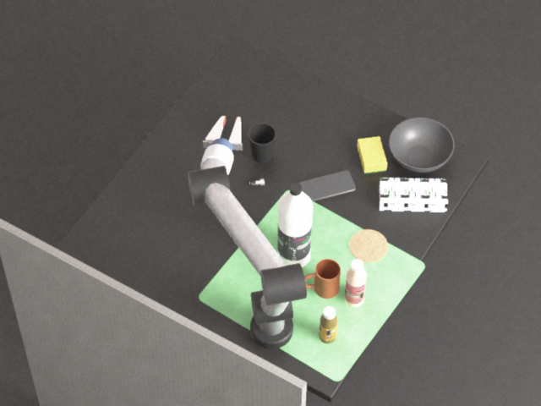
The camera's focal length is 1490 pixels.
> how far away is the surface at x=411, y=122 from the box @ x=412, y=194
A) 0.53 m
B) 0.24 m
B
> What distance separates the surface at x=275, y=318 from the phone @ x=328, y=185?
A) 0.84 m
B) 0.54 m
B
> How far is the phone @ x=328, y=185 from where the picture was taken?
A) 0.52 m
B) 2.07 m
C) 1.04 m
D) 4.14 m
D
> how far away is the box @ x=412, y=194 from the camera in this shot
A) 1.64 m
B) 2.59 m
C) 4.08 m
C
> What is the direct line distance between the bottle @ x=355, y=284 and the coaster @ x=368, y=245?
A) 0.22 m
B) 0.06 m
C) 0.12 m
A
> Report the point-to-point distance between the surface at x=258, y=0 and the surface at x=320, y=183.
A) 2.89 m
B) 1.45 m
B
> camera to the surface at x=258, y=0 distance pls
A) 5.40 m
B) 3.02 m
A
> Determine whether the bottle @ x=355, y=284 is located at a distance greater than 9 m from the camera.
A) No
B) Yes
A
